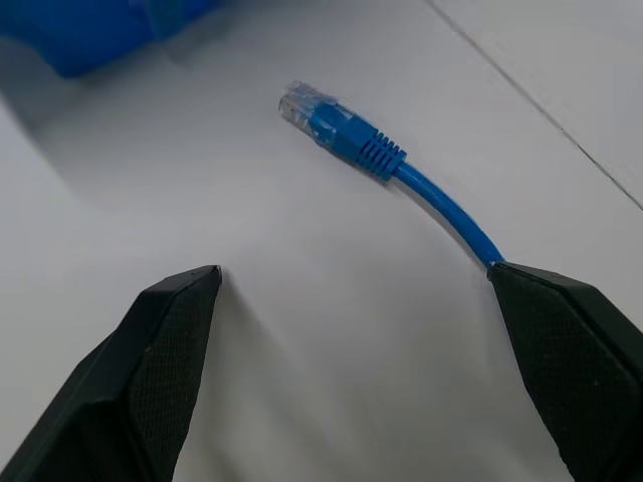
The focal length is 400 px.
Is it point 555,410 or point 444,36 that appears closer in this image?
point 555,410

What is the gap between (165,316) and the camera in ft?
0.226

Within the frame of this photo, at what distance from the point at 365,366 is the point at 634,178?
106 mm

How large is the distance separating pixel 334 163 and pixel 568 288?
0.222 feet

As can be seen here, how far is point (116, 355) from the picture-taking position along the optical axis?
61 mm

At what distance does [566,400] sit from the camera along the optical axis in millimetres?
70

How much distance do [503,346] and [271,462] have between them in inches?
2.51

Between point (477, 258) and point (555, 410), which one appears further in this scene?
point (477, 258)

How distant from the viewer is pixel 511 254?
110 millimetres

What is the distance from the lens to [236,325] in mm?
100

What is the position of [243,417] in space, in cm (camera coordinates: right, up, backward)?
(-1.7, -4.2, -9.4)

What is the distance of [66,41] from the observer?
4.16 inches

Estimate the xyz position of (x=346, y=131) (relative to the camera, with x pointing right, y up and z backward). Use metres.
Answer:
(0.008, 0.030, -0.108)

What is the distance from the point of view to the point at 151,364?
0.063 meters

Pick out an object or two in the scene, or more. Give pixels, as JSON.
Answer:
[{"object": "thin light-blue network cable", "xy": [422, 185]}]

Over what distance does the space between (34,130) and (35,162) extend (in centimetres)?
1.0

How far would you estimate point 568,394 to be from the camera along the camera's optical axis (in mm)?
69
